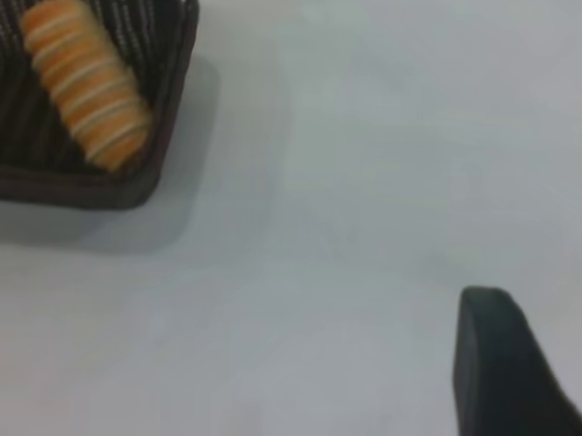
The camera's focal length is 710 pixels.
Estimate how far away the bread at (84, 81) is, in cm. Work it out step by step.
Actual size: about 6.1 cm
Edges: (52, 101), (122, 60)
Size in pixels = sqrt((122 - 52)^2 + (101 - 60)^2) = 81 px
Depth = focal length * actual size / size in pixels = 710 * 6.1 / 81 = 53.5 cm
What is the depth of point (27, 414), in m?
0.47
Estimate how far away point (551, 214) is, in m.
0.55
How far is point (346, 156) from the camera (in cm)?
57.9
